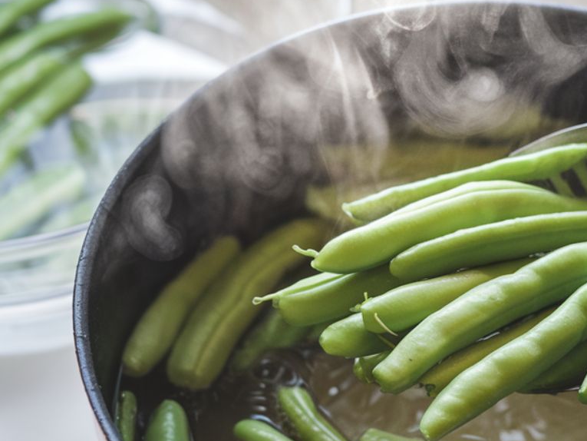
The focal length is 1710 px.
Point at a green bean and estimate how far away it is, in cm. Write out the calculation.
Position in the image: (434, 223)
Edges: (313, 260), (586, 204)
Span in the image = sqrt((586 - 313)**2 + (260 - 204)**2) = 279 px
Physical span ~ 8.7 cm
Distance = focal length * physical span / span in the image = 1710 * 8.7 / 279 = 53.3 cm
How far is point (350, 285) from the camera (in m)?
0.535
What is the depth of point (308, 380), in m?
0.576
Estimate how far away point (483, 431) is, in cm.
56.0
